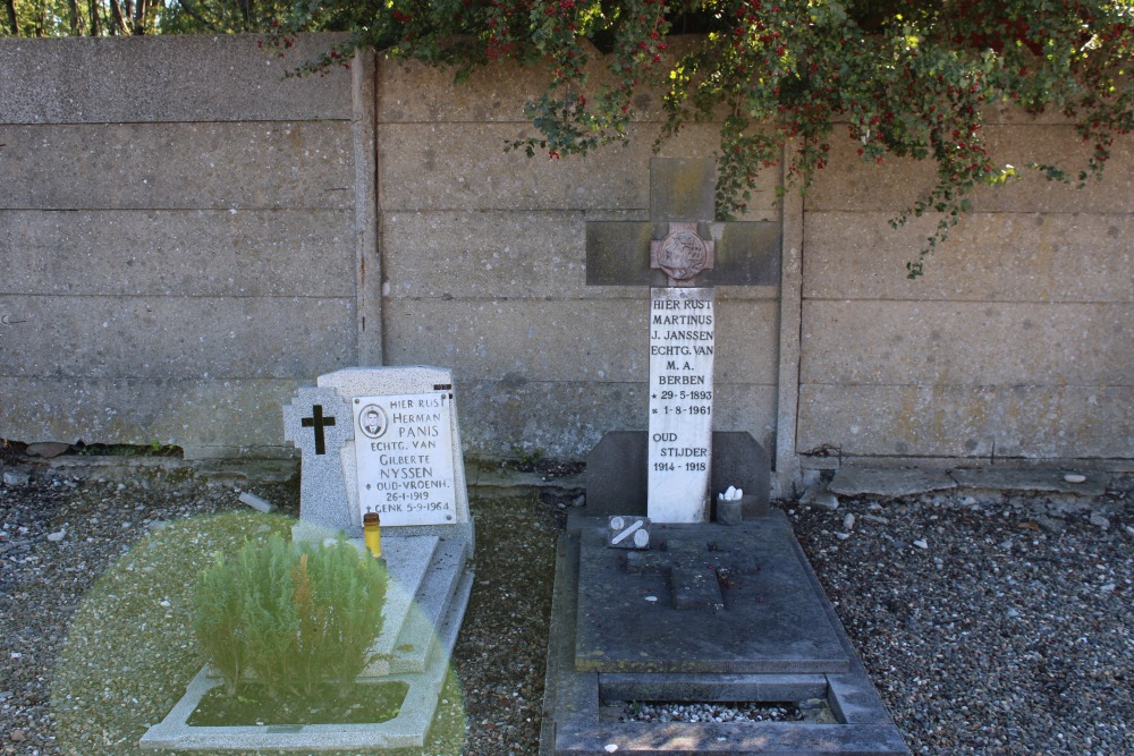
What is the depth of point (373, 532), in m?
4.188
